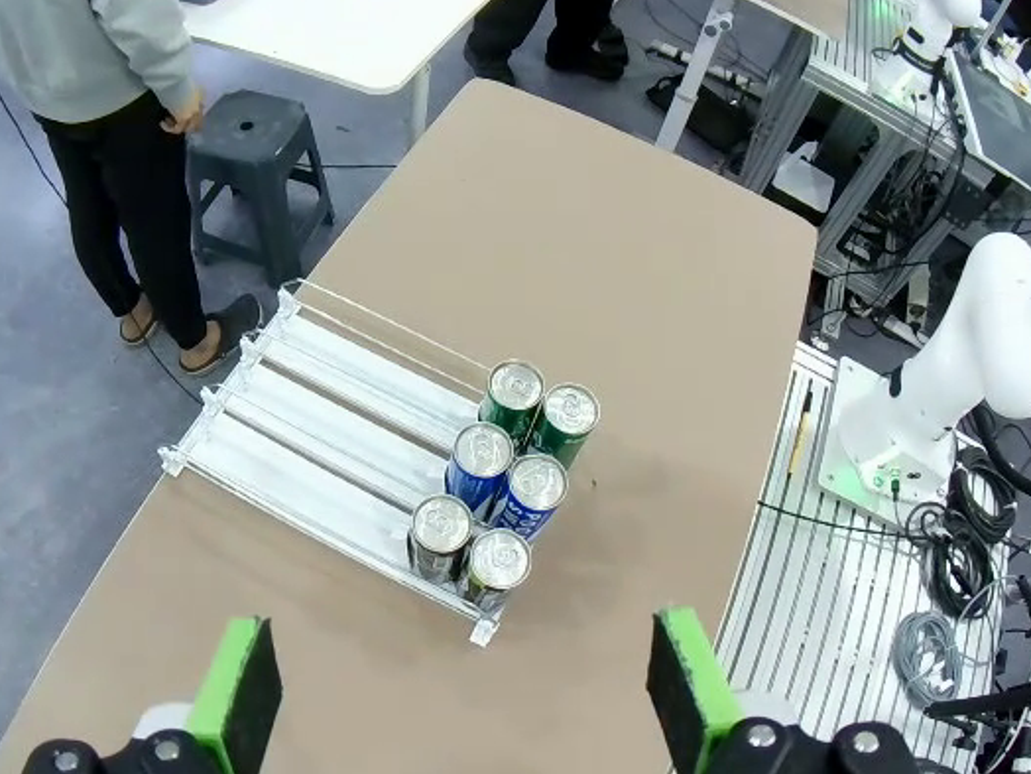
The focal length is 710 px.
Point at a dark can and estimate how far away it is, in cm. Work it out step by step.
Location: (483, 459)
Edge pixels: (452, 457), (503, 476)
Size in the image = √((503 − 452)² + (476 − 457)²) = 54 px
Physical size ≈ 4.7 cm
Distance = focal length × physical size ÷ size in the image = 710 × 4.7 ÷ 54 = 61.8 cm
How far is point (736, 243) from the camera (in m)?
0.953
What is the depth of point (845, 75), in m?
1.501
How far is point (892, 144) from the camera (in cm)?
155.3
